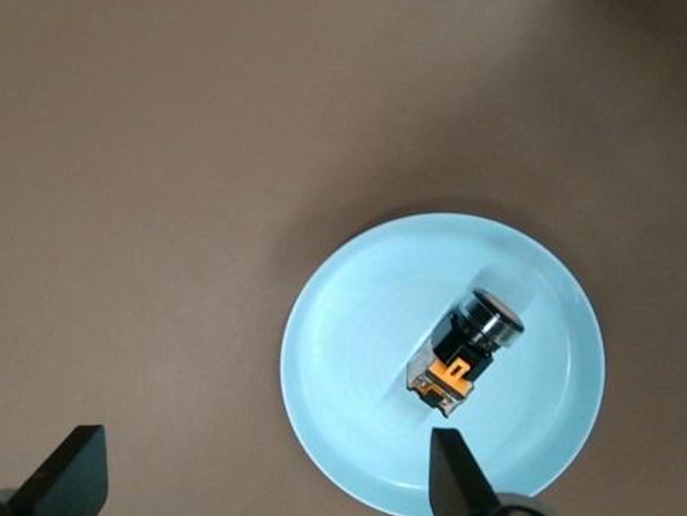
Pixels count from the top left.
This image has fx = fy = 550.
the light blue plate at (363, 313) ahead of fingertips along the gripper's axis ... 16.5 cm
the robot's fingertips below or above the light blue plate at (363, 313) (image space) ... below
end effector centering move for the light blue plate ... right by 4.6 cm, up by 1.0 cm
